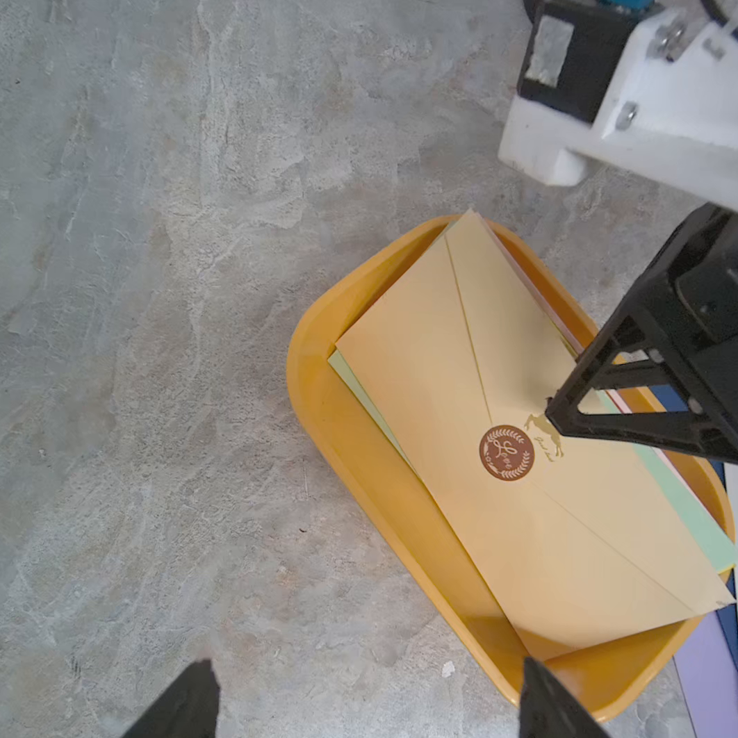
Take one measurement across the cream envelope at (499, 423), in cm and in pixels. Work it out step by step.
Real span ≈ 22.8 cm
Endpoints: (403, 275), (636, 632)
Span in pixels = √((636 - 403)² + (632 - 275)²) = 426 px
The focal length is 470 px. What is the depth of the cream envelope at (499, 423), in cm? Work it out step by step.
Distance = focal length × real span / span in pixels = 470 × 22.8 / 426 = 25.2 cm
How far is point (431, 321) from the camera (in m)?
0.271
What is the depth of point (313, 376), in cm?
28.1
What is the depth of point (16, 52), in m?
0.323
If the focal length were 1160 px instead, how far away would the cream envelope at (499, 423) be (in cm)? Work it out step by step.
Distance = focal length × real span / span in pixels = 1160 × 22.8 / 426 = 62.1 cm
